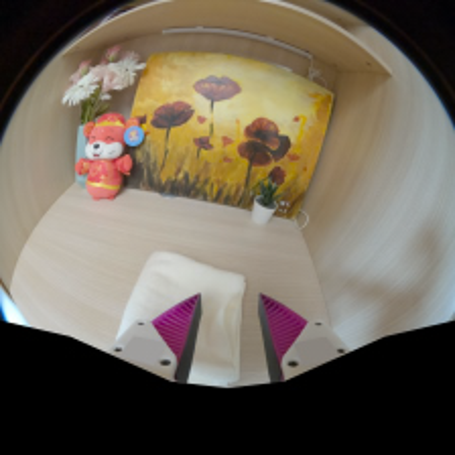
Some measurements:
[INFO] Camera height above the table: 270 mm
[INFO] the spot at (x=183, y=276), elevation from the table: 48 mm
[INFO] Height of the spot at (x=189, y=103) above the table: 240 mm
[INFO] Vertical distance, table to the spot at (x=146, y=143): 133 mm
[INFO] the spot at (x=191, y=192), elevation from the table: 21 mm
